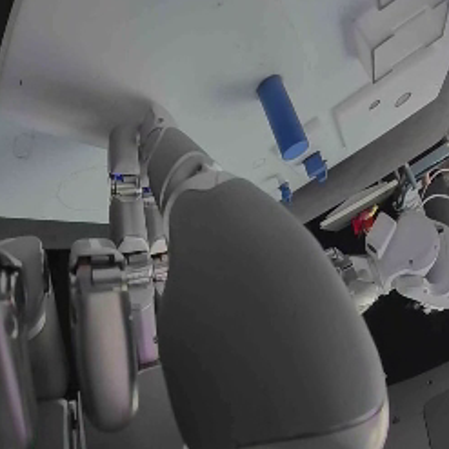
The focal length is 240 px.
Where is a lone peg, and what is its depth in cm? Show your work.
Position in the image: (284, 115)
Edge pixels: (267, 79), (298, 156)
Size in the image = √((298 - 267)² + (156 - 79)²) = 83 px
True size ≈ 4.0 cm
Distance from the camera = focal length × true size / size in the image = 240 × 4.0 / 83 = 11.6 cm
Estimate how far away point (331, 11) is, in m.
0.109
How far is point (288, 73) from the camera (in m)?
0.136
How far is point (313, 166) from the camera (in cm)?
25.3
